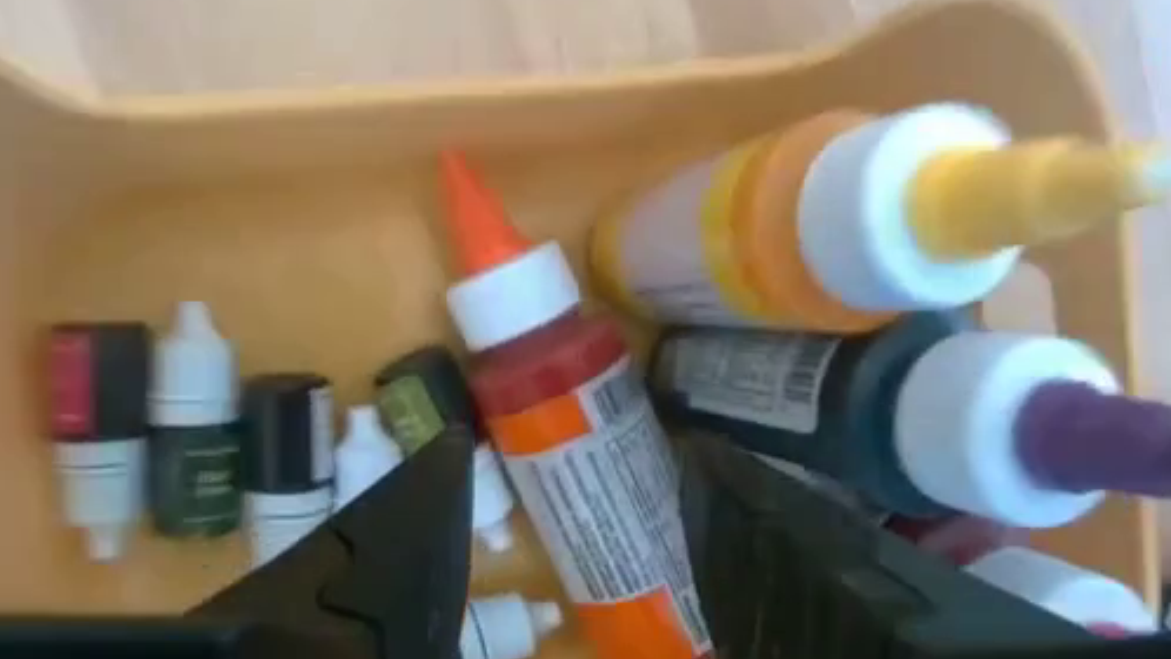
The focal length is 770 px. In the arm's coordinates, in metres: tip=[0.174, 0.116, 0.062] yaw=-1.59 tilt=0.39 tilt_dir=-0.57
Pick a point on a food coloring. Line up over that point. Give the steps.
Food coloring: pixel (551, 405)
Spot straight below the gripper: (507, 435)
Offset right in the image ≈ 0.008 m
Offset up in the image ≈ 0.006 m
Image right, in the arm's axes = (cos(yaw), sin(yaw)) = (cos(-1.59), sin(-1.59)) = (-0.019, -1.000)
Image up, in the arm's axes = (-sin(yaw), cos(yaw)) = (1.000, -0.019)
Move = offset right · image right + offset up · image up = 0.008 · (-0.019, -1.000) + 0.006 · (1.000, -0.019) = (0.006, -0.008) m
Target = tip + move = (0.174, 0.116) + (0.006, -0.008) = (0.180, 0.108) m
Length of the move = √(0.006² + (-0.008)²) = 0.010 m
Lined up before moving (within 0.02 m)? 0.010 < 0.02, so yes
